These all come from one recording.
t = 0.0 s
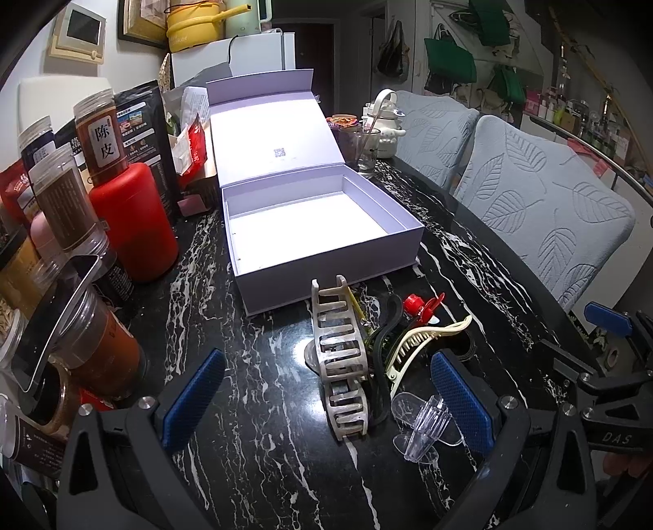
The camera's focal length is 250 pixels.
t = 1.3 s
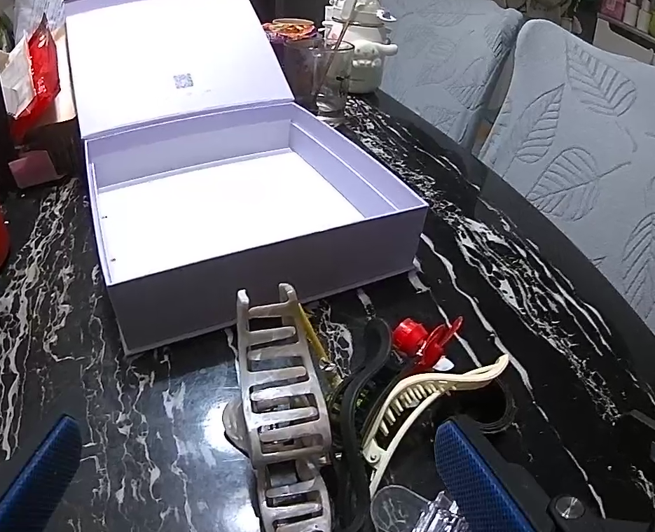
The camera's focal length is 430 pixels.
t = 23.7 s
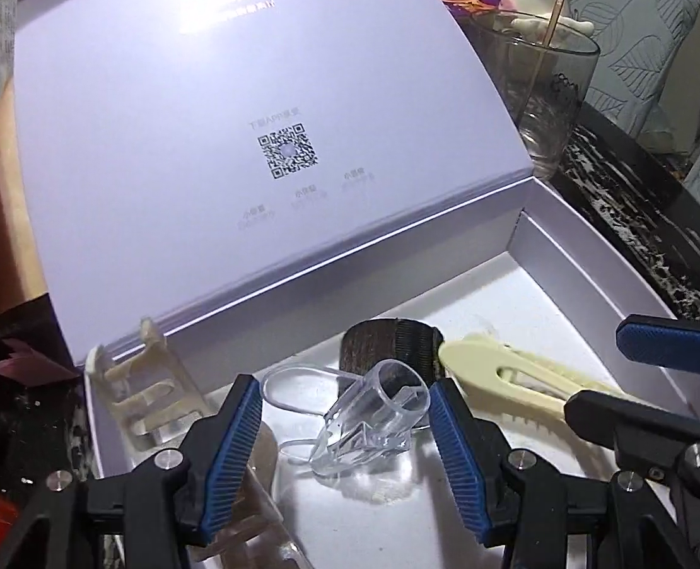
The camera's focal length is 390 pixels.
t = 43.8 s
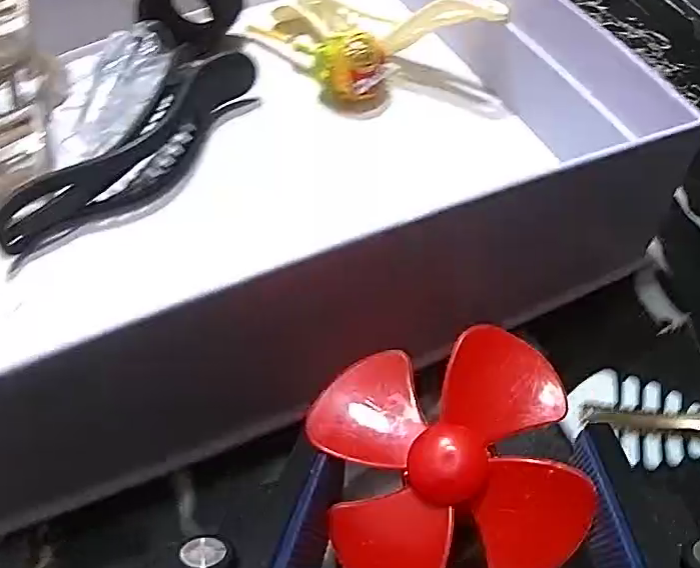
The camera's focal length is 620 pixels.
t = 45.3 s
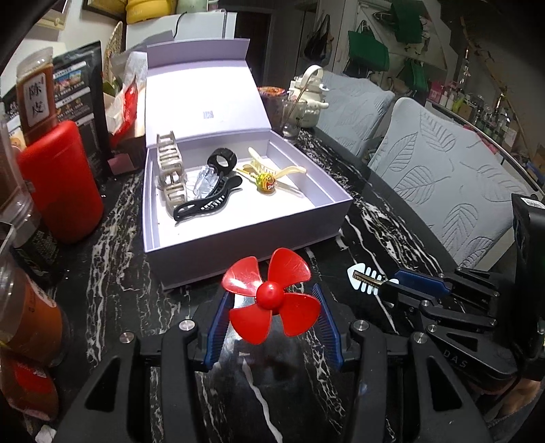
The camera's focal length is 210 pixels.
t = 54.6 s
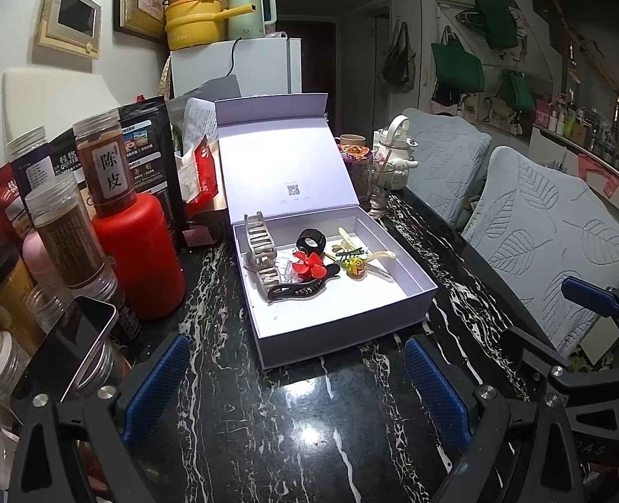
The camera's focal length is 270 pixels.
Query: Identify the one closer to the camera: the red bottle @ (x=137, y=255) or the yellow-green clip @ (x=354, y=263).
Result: the red bottle
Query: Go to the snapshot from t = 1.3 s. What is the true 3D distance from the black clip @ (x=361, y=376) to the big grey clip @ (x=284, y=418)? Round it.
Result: 0.05 metres
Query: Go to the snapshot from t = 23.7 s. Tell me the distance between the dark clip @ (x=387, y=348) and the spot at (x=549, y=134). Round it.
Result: 0.19 metres
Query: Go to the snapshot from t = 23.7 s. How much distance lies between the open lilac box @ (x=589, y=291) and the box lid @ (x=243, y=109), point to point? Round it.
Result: 0.18 metres
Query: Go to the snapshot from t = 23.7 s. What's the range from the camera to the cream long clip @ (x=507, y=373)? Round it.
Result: 0.14 metres
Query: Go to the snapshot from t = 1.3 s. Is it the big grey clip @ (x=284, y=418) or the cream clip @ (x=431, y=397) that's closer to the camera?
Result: the big grey clip
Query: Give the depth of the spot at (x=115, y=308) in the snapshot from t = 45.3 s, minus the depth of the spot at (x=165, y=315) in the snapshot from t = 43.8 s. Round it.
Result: 0.05 metres
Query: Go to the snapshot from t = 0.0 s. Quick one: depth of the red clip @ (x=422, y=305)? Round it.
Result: 0.23 metres
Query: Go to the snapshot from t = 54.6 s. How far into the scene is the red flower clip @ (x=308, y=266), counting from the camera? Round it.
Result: 0.37 metres
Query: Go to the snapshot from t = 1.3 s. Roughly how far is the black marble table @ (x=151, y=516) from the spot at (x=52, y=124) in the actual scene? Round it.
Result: 0.38 metres
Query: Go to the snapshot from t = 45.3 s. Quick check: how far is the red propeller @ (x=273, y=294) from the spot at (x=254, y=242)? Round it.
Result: 0.10 metres
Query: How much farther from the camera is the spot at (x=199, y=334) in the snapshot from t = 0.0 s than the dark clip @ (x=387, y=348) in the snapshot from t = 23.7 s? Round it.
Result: 0.10 metres
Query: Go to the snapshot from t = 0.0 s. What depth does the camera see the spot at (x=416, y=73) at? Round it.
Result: 1.38 metres
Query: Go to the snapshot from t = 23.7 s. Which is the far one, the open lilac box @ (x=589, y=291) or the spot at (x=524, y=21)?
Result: the spot at (x=524, y=21)
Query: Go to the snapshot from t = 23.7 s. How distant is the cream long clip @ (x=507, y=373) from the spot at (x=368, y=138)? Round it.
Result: 0.11 metres
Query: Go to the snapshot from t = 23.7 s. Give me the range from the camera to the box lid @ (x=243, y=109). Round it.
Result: 0.14 metres
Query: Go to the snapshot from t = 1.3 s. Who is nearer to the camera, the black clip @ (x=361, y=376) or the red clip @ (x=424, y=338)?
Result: the black clip
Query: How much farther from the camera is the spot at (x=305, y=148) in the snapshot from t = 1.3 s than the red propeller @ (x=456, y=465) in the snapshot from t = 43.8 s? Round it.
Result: 0.34 metres
